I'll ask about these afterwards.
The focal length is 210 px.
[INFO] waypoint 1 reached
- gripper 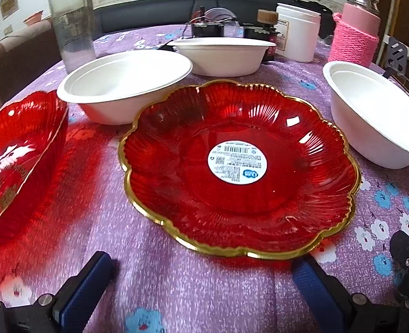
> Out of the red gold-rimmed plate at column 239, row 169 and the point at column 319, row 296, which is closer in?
The point at column 319, row 296
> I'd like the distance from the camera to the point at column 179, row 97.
6.8 inches
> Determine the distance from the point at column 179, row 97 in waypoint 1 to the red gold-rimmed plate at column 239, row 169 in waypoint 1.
3.1 inches
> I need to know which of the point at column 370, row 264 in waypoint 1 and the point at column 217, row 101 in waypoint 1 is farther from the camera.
The point at column 217, row 101 in waypoint 1
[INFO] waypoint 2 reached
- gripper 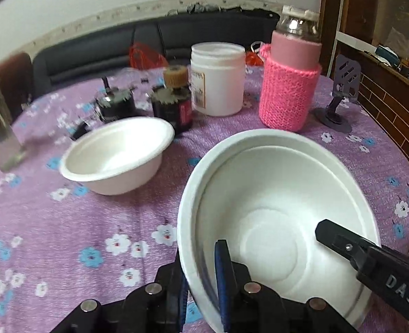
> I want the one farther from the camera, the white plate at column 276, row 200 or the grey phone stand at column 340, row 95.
The grey phone stand
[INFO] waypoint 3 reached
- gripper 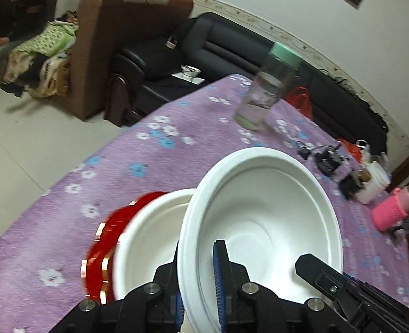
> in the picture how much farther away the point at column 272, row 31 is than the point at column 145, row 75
10.1 inches
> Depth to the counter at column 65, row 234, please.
7.4 inches
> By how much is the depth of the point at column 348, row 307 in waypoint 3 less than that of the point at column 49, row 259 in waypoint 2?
3.4 inches
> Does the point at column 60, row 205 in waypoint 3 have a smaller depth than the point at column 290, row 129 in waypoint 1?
No
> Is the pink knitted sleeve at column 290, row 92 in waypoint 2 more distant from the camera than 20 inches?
No
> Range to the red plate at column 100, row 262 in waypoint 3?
6.1 inches
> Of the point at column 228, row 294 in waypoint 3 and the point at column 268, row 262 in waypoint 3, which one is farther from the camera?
The point at column 268, row 262 in waypoint 3
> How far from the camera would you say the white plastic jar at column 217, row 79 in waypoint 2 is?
11.4 inches
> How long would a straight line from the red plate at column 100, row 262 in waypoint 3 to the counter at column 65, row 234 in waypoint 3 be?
2.8 inches
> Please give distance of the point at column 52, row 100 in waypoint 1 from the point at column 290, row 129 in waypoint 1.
9.0 inches
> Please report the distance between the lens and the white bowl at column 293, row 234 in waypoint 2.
6.3 inches
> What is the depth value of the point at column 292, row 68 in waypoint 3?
14.8 inches
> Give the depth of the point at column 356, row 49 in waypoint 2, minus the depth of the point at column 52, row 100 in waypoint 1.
24.7 inches
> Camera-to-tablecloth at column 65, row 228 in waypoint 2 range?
7.6 inches
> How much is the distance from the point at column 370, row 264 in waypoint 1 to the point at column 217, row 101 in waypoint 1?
6.9 inches
